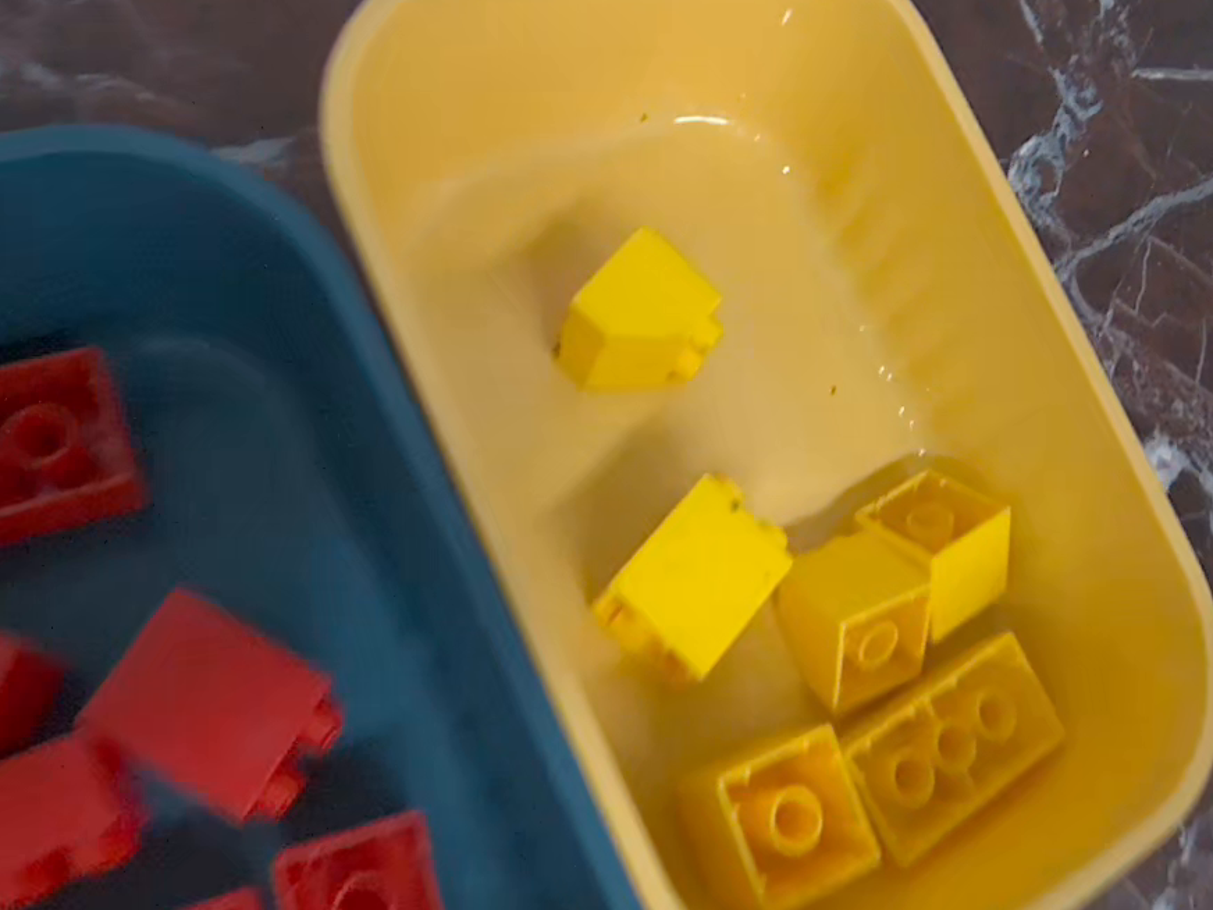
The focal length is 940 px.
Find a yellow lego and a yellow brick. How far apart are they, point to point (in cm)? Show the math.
Yellow lego: at (687, 590), depth ≈ 23.3 cm
Yellow brick: at (641, 330), depth ≈ 24.6 cm
Gap in the image plane ≈ 6.5 cm
Depth gap = 24.6 − 23.3 = 1.3 cm
Total distance = √(gap in the image plane² + depth gap²) = √(6.5² + 1.3²) = 6.6 cm
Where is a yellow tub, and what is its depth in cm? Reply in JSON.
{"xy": [687, 74], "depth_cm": 28.6}
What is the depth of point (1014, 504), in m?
0.280
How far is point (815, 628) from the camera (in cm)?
25.3
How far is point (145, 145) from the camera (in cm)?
18.7
